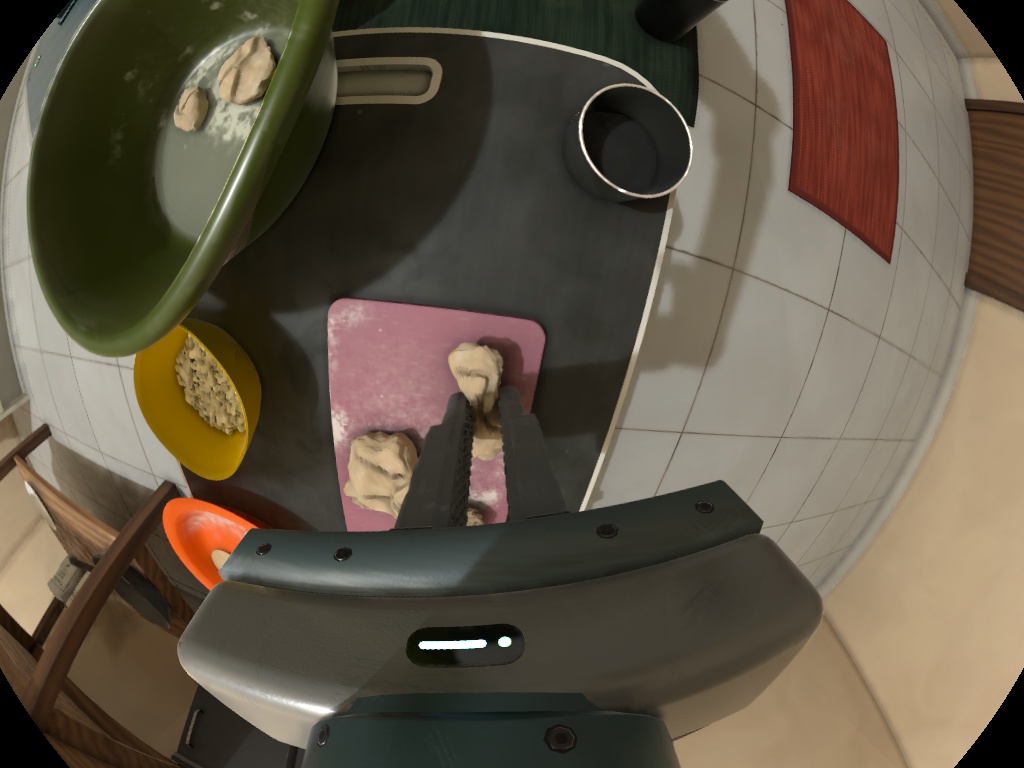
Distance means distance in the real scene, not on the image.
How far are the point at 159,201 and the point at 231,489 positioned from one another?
10.48 inches

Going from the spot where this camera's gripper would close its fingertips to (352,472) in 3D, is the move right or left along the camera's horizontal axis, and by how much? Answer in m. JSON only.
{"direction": "left", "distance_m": 0.092}

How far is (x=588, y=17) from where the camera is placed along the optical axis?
0.29 meters

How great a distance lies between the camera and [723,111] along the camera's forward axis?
0.36 metres

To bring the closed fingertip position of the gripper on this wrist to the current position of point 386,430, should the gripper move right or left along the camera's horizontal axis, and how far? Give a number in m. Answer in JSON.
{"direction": "left", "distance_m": 0.072}

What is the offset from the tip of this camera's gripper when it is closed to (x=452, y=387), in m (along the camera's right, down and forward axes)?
(-0.023, -0.012, 0.017)

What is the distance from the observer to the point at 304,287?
19.4 centimetres

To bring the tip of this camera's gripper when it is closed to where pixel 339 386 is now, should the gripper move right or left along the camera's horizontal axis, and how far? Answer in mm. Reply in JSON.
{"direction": "left", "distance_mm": 100}

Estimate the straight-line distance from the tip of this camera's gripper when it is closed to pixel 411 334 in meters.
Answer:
0.06

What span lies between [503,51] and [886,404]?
129.5 cm

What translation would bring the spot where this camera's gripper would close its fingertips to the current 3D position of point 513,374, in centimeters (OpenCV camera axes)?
(1.6, -2.0, 1.7)

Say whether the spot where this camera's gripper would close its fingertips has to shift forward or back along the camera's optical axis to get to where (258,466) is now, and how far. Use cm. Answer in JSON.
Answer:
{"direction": "forward", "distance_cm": 4.0}

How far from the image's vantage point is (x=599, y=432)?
0.26 metres

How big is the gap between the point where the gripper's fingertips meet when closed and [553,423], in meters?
0.06

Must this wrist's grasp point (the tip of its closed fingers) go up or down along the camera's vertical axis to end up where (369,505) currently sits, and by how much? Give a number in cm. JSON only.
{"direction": "down", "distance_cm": 7.2}

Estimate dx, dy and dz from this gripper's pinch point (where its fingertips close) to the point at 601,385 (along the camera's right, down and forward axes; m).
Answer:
(0.077, -0.013, 0.032)

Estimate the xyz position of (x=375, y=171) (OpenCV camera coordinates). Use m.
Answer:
(-0.080, -0.125, 0.170)

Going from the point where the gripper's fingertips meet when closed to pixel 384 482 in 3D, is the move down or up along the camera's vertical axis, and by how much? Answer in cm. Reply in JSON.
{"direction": "down", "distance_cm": 5.2}

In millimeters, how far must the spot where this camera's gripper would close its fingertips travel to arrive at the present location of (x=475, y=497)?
94

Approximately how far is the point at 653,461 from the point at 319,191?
634 millimetres
